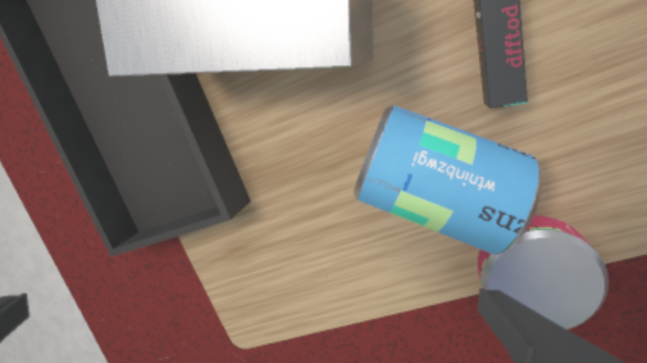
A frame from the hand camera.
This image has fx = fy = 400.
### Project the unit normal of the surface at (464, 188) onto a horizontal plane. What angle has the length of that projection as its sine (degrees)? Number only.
14

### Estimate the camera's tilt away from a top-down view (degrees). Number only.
22

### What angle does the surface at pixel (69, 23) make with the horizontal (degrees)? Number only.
0

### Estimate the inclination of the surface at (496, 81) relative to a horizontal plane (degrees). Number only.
1

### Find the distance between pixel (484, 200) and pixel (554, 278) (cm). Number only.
9.9

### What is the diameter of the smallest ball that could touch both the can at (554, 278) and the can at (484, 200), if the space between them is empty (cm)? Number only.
0.4

